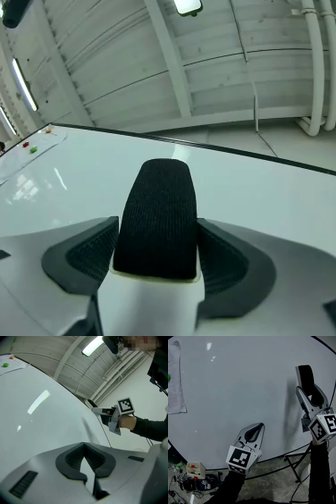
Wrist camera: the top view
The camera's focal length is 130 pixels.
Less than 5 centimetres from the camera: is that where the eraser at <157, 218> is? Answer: no
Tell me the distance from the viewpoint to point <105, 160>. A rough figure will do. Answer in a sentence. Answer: The camera is 31 centimetres from point <105, 160>.
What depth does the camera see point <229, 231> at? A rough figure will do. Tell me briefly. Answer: Depth: 9 centimetres.
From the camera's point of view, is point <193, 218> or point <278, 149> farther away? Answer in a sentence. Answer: I'd go with point <278, 149>.
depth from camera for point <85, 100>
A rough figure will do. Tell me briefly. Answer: 179 centimetres.
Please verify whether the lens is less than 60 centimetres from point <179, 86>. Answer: no
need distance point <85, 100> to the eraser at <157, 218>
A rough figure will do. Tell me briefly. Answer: Close to 243 centimetres.
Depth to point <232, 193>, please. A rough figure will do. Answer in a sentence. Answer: It's 25 centimetres away.
